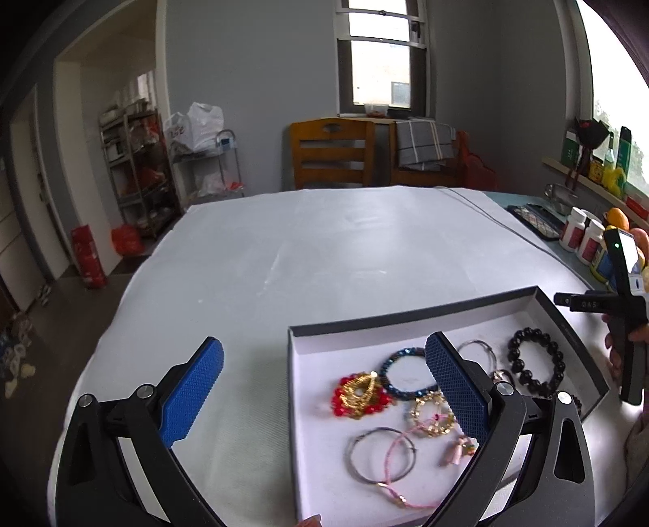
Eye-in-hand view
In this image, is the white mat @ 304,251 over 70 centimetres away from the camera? nope
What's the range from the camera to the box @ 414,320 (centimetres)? 21.8 centimetres
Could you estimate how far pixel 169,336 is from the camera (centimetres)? 24.3 centimetres
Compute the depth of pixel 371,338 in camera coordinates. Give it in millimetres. 224 millimetres
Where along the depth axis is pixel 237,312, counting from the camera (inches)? 10.8 inches
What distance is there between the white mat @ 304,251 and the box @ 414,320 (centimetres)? 20.4 centimetres
